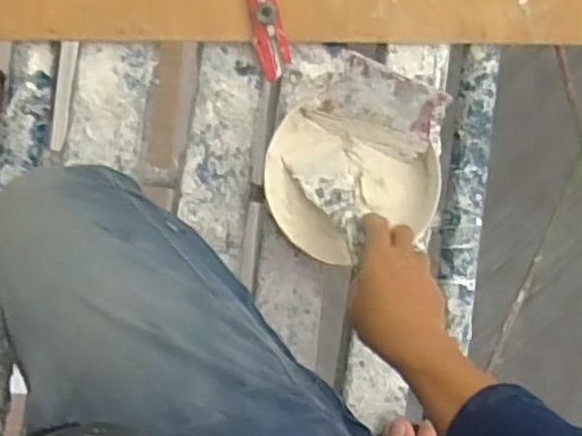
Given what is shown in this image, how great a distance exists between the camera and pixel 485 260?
2.64 metres

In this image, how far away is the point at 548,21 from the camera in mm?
767

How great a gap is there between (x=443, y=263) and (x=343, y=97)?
0.21 metres

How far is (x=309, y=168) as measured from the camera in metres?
0.72

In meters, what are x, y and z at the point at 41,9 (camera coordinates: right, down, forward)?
(-0.240, -0.200, 0.699)

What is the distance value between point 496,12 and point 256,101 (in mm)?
273

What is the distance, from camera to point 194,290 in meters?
0.52

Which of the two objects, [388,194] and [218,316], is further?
[388,194]

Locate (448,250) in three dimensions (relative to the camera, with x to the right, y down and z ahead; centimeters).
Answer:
(16.9, 3.5, 76.0)

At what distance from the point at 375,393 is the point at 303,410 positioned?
0.28 meters

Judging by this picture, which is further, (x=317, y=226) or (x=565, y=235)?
(x=565, y=235)

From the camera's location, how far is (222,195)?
728mm

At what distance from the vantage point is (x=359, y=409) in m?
0.74

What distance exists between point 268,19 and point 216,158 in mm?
148

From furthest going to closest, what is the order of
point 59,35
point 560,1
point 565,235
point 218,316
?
point 565,235 → point 560,1 → point 59,35 → point 218,316

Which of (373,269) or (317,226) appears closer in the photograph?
(373,269)

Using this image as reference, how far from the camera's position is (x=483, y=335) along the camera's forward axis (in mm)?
2565

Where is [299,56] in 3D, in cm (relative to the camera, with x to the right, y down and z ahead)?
(0.9, -16.6, 74.3)

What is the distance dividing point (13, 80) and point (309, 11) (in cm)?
30.0

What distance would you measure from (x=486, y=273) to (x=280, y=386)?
2.26m

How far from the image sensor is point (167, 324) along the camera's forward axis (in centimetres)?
49.2

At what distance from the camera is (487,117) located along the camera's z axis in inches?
30.01

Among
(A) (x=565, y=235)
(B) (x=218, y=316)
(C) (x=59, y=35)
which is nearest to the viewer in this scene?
(B) (x=218, y=316)
